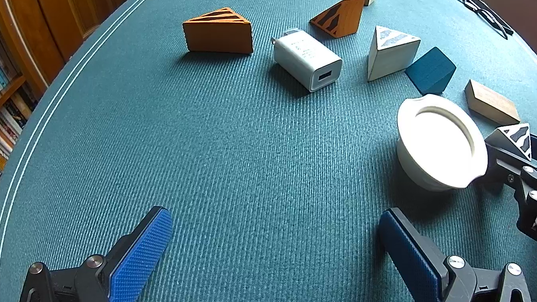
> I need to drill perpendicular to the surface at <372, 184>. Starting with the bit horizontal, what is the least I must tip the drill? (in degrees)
90
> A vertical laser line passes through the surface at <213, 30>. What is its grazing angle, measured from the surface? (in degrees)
2
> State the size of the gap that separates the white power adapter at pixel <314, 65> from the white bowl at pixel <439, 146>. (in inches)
2.0
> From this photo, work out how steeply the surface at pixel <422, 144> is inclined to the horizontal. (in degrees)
11
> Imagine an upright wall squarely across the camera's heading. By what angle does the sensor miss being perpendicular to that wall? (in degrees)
33
